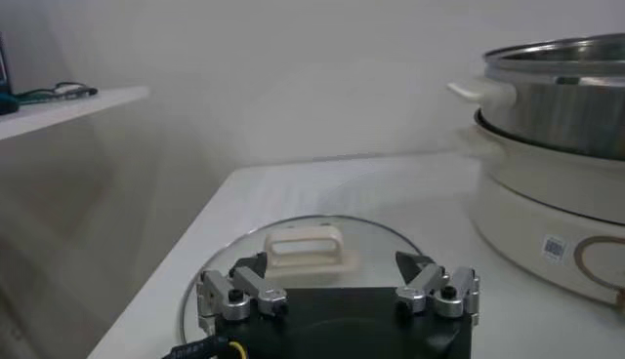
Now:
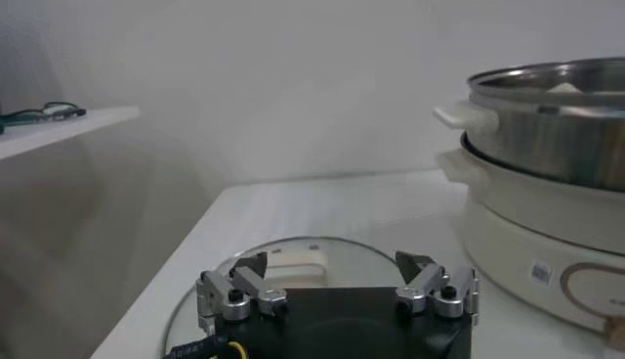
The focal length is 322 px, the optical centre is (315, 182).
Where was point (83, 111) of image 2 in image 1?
[95, 90]
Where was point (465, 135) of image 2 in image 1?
[479, 111]
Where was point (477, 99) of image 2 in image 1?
[492, 74]
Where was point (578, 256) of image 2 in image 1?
[594, 229]
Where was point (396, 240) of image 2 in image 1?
[408, 220]
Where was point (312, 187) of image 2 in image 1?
[321, 169]
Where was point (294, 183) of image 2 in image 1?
[303, 165]
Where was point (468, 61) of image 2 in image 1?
[481, 40]
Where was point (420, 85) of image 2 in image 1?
[431, 65]
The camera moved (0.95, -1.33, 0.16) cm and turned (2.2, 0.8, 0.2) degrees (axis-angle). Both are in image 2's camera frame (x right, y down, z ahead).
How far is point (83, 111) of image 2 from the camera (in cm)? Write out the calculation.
In image 1: (95, 90)
Lens distortion: small
With the camera's turn undone = (95, 90) rotated by (-2.2, -0.8, -0.2) degrees = (90, 103)
Shift in y = 103 − 111 = -8 px, too small to triangulate
Depth ≈ 53.3 cm
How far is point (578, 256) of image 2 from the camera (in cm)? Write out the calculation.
In image 1: (594, 229)
Lens distortion: small
With the camera's turn undone = (594, 229) rotated by (-2.2, -0.8, -0.2) degrees = (588, 240)
Shift in y = 240 − 256 = -16 px
Pixels from centre = 240 − 182 = 58 px
Depth = (focal length × move down − pixels from centre × move ahead) / shift = (322 × (-1.33) − 58 × 0.16) / (-16) = (-428.26 − 9.28) / (-16) = -437.54 / (-16) = 27.3 cm
